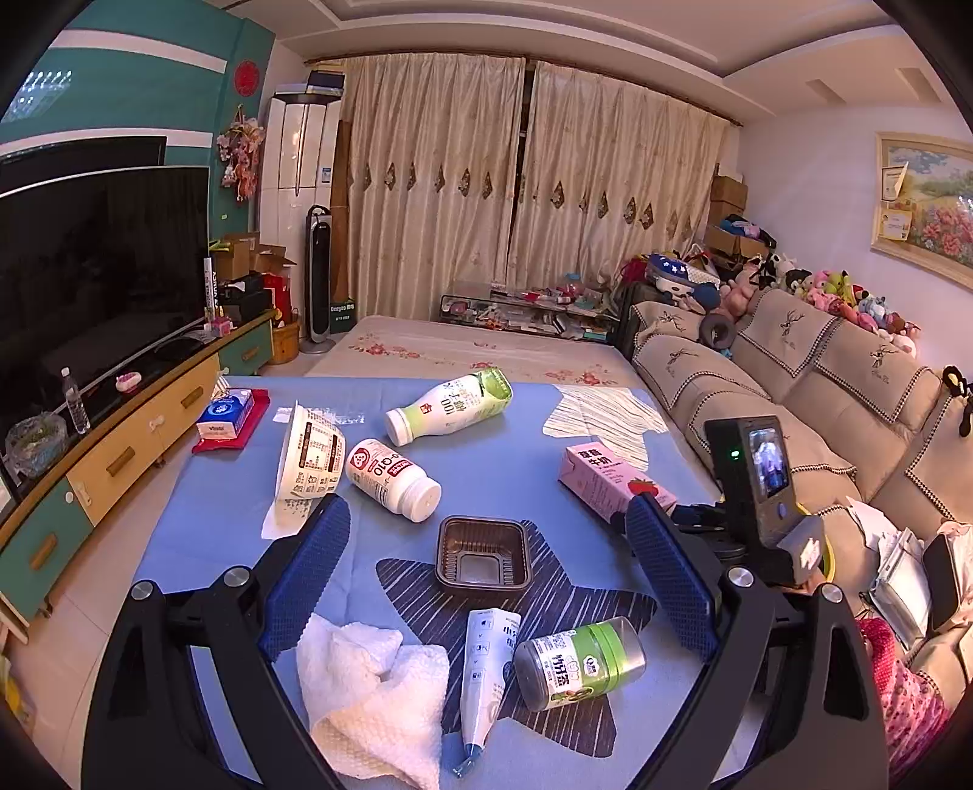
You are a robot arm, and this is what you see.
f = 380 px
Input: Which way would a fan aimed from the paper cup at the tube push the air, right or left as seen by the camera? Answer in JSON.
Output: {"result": "right"}
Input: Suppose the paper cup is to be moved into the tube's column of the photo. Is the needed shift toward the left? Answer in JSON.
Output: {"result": "no"}
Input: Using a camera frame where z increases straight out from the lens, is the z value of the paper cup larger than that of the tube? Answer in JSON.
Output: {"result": "yes"}
